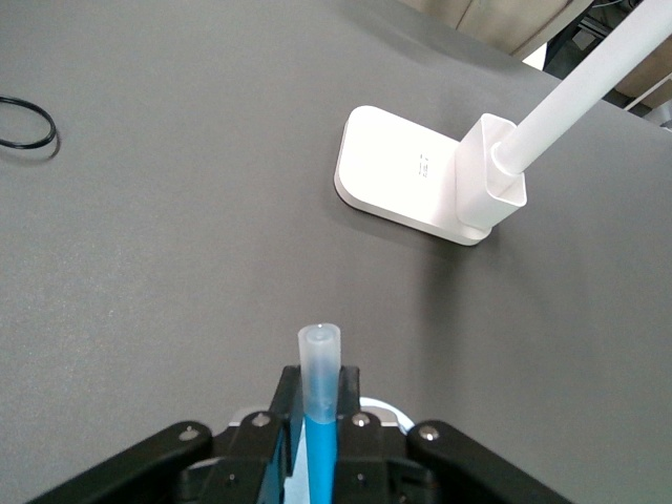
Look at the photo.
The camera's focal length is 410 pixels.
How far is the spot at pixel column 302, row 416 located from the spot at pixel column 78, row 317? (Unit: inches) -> around 7.4 inches
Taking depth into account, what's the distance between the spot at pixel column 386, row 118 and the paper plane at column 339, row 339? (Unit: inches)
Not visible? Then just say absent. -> absent
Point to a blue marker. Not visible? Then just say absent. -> column 320, row 415
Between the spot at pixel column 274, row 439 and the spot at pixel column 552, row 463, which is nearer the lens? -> the spot at pixel column 274, row 439
